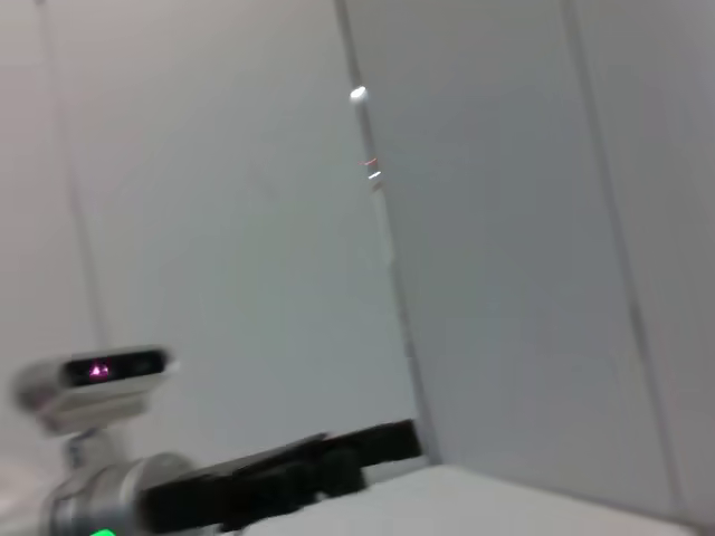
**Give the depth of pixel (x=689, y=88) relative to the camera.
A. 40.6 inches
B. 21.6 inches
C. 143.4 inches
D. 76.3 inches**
B

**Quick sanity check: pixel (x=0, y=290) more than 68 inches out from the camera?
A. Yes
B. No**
B

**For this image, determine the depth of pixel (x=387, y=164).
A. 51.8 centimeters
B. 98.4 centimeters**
B

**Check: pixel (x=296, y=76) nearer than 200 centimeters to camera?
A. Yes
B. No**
A

